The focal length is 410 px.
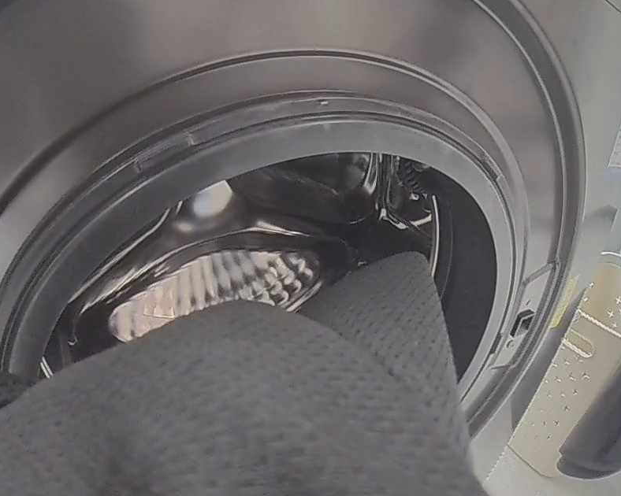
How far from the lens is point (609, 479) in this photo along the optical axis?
0.664 meters

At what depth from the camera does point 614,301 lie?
82.3 cm

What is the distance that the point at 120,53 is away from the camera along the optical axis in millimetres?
114

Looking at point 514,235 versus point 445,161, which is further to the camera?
point 514,235

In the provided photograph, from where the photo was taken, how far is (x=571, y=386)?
1.955 feet

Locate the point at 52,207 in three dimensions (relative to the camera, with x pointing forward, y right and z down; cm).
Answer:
(12.9, -8.9, -1.2)

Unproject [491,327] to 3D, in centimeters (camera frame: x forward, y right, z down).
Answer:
(29.5, 13.6, 6.3)

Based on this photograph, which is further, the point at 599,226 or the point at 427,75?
the point at 599,226

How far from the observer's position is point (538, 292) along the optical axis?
31.2 centimetres

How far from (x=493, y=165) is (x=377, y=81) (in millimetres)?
98

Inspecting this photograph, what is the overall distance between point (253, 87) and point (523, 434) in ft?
2.688

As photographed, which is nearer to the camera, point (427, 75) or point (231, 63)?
point (231, 63)

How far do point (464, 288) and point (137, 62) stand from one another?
0.857 ft

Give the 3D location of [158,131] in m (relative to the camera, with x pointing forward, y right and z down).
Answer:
(0.133, -0.053, -0.039)

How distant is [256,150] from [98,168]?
2.23 inches

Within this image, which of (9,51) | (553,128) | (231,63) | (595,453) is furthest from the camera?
(595,453)

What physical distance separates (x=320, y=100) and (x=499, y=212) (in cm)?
14.4

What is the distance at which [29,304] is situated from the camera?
0.457 feet

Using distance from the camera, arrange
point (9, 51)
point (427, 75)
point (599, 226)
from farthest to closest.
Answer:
point (599, 226) → point (427, 75) → point (9, 51)

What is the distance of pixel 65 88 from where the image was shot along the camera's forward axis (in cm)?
11.3

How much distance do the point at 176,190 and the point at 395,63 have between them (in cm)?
10.3

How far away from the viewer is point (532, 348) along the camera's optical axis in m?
0.348

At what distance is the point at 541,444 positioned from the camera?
66.0 cm
